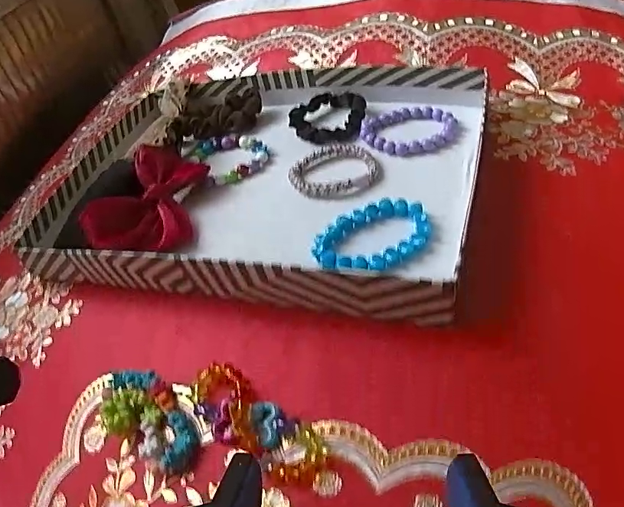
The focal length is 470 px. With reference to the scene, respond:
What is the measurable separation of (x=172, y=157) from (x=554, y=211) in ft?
0.897

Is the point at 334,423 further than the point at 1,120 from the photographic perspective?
No

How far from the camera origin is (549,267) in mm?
235

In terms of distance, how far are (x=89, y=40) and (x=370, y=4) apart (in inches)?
19.26

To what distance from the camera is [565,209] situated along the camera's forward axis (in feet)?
0.864

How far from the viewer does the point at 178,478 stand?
201mm

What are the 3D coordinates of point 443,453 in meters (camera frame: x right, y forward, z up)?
(0.055, 0.180, -0.083)

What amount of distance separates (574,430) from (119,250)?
283mm

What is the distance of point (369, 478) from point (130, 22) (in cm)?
85.4

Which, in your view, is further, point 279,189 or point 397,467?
point 279,189

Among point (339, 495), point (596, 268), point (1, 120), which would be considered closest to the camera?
point (339, 495)

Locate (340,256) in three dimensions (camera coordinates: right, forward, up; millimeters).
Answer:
(15, 256, -1)

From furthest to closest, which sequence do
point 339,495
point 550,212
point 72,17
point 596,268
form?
point 72,17 > point 550,212 > point 596,268 > point 339,495

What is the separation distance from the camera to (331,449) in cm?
19.4

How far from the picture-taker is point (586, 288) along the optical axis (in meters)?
0.220

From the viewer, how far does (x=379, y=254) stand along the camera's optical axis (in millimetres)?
253

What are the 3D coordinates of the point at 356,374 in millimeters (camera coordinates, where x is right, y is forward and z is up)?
(21, 218, -57)

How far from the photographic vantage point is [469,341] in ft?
0.706

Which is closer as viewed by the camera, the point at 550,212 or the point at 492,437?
the point at 492,437

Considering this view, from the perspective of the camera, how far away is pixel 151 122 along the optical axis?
17.98 inches

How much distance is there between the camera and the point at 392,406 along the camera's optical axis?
202 millimetres

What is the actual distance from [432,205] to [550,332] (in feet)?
0.360

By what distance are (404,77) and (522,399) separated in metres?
0.273
